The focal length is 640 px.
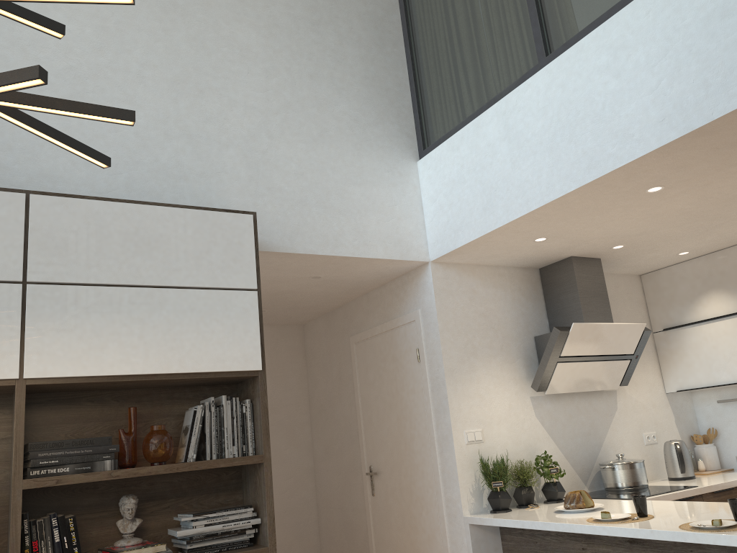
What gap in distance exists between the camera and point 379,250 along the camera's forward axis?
155 inches

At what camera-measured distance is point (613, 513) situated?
3106 mm

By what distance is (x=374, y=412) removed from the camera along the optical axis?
15.2ft

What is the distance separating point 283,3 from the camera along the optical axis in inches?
161

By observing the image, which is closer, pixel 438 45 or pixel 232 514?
pixel 232 514

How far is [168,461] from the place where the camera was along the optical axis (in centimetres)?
299

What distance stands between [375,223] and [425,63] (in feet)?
3.99

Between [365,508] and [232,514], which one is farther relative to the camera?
[365,508]

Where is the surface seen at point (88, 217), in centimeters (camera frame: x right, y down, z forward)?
(-122, -26, 278)

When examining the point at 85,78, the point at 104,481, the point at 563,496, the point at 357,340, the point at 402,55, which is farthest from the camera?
the point at 357,340

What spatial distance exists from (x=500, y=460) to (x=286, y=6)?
3115 millimetres

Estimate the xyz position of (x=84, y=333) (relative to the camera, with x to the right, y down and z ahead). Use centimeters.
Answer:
(-118, 23, 265)

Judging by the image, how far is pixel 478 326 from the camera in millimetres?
4167

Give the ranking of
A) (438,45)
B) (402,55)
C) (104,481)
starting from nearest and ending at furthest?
1. (104,481)
2. (438,45)
3. (402,55)

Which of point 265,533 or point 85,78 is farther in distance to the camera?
point 85,78

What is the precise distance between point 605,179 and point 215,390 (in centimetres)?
215

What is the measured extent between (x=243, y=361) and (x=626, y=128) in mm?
2031

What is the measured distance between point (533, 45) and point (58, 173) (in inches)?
99.8

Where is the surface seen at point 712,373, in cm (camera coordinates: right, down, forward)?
(248, 70, 461)

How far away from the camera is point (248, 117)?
3.73 metres

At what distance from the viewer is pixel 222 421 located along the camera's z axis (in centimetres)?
294

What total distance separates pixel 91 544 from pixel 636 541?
2.46 meters

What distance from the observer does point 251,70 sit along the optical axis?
3.82 metres
